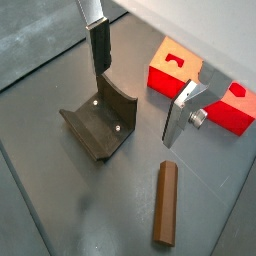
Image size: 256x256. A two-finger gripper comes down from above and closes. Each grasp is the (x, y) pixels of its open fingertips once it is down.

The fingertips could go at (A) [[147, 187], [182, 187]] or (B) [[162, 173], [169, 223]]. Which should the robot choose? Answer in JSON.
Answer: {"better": "A", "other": "too_narrow"}

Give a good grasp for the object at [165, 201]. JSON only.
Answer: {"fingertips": [[149, 198], [180, 207]]}

